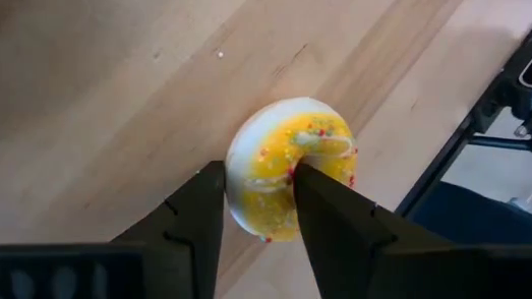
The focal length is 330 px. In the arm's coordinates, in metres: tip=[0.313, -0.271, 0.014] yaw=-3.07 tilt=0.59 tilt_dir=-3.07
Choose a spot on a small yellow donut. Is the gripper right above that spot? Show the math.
Small yellow donut: at (295, 167)
Going straight down, the gripper lands at: (261, 175)
Offset right in the image: about 0.004 m
Offset up in the image: about 0.007 m
Image right, in the arm's axes = (cos(yaw), sin(yaw)) = (cos(-3.07), sin(-3.07)) = (-0.997, -0.072)
Image up, in the arm's axes = (-sin(yaw), cos(yaw)) = (0.072, -0.997)
Move = offset right * image right + offset up * image up = 0.004 * (-0.997, -0.072) + 0.007 * (0.072, -0.997) = (-0.003, -0.007) m
New position = tip + move = (0.313, -0.271) + (-0.003, -0.007) = (0.310, -0.278) m
Length of the move = sqrt((-0.003)^2 + (-0.007)^2) = 0.008 m
Lined up (within 0.02 m)? 0.008 < 0.02, so yes
